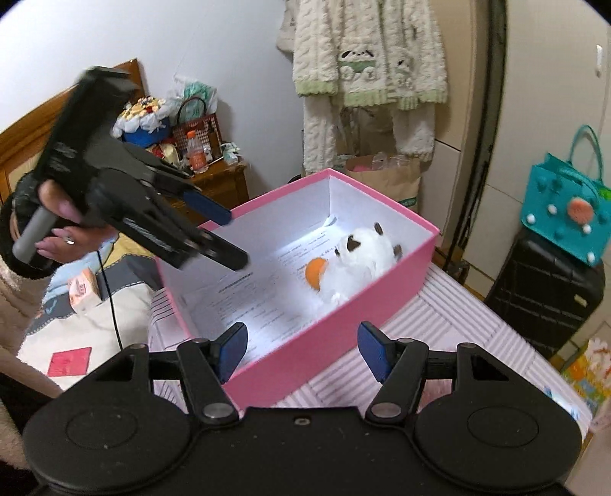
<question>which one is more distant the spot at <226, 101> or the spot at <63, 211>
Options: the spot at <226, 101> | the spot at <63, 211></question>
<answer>the spot at <226, 101></answer>
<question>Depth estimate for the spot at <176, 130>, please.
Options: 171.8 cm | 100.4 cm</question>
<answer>100.4 cm</answer>
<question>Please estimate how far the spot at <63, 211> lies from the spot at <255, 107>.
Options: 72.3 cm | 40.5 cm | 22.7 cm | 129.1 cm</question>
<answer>129.1 cm</answer>
